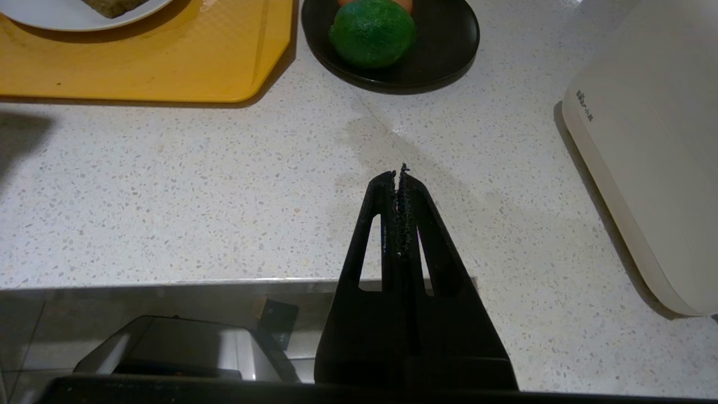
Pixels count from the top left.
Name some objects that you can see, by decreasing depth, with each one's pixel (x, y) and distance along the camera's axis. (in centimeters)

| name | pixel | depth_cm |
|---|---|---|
| black plate | [445, 46] | 39.4 |
| yellow tray | [187, 50] | 37.2 |
| green lime | [365, 33] | 33.2 |
| white plastic appliance | [641, 116] | 27.2 |

